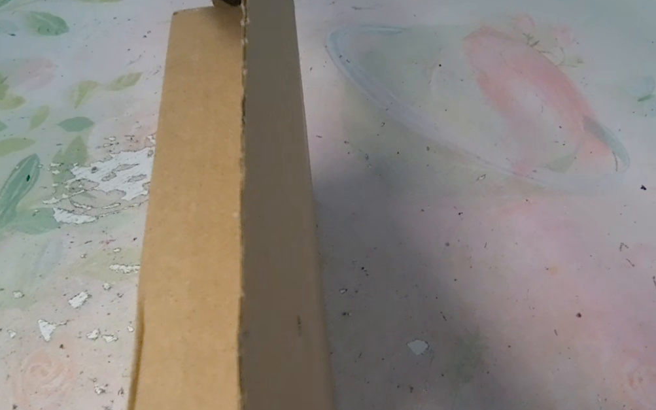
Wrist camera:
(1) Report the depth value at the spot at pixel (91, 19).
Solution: 476mm
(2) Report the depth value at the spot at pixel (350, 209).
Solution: 327mm
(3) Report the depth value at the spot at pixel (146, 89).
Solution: 416mm
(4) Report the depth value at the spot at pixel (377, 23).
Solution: 443mm
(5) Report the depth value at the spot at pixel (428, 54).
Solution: 414mm
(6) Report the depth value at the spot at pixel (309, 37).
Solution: 439mm
